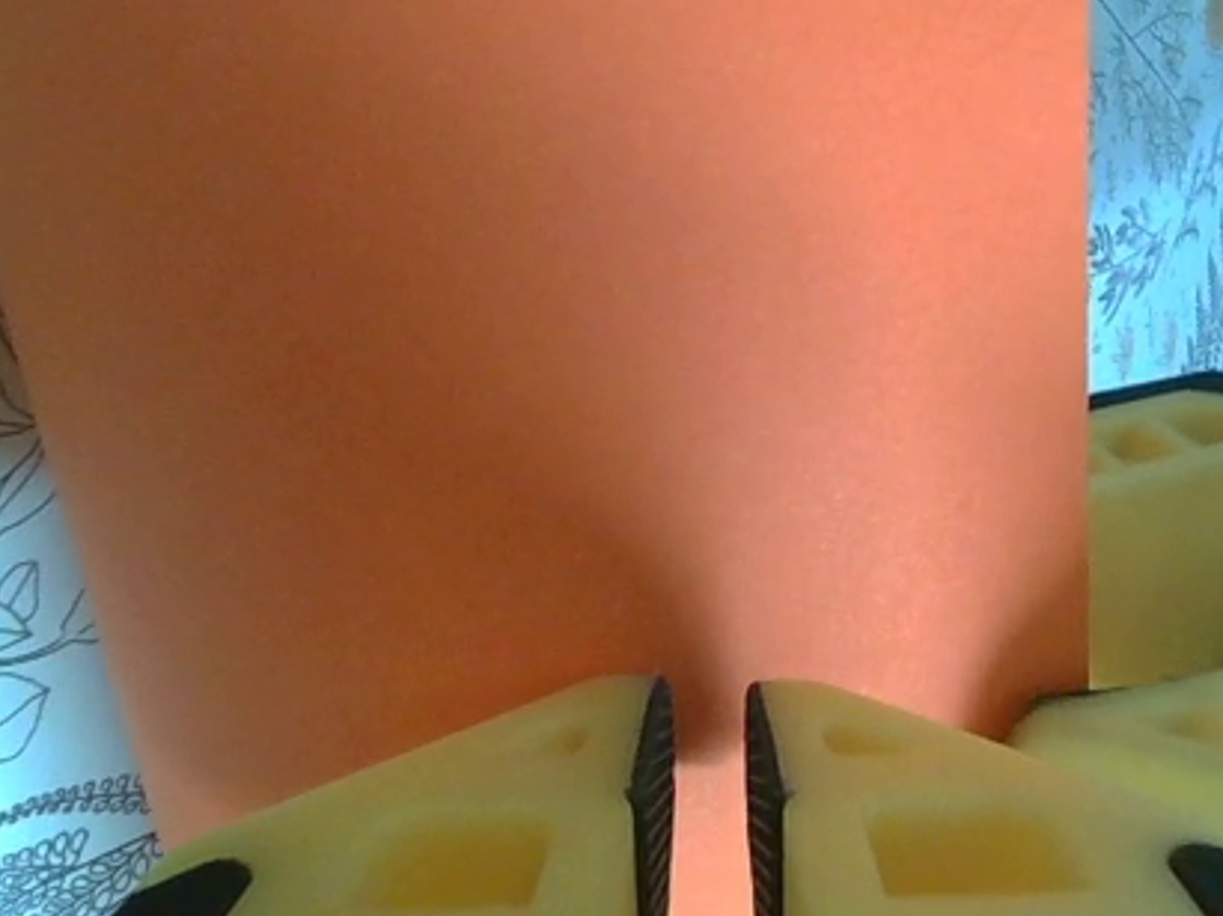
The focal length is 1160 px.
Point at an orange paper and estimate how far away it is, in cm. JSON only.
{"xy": [510, 22], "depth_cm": 8.0}
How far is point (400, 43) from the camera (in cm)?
7.9
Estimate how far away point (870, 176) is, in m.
0.091
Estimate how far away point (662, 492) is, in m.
0.091
